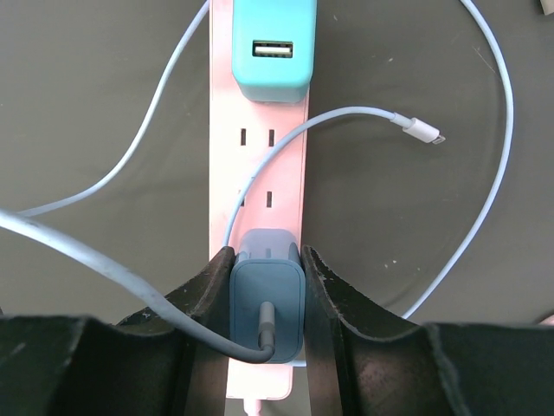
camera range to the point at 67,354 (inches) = 1.4
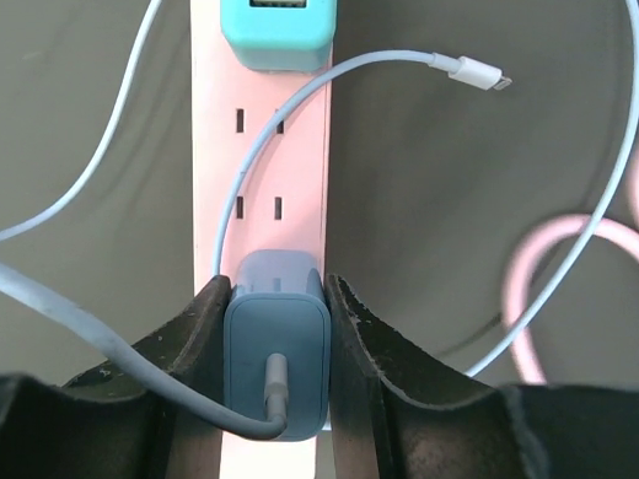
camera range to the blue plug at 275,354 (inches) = 5.0
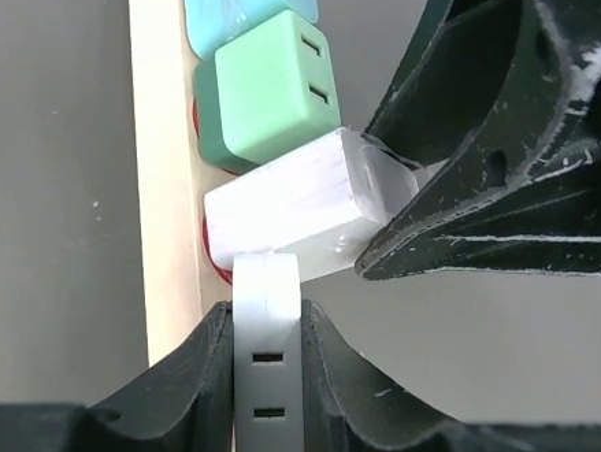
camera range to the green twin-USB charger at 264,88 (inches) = 6.9
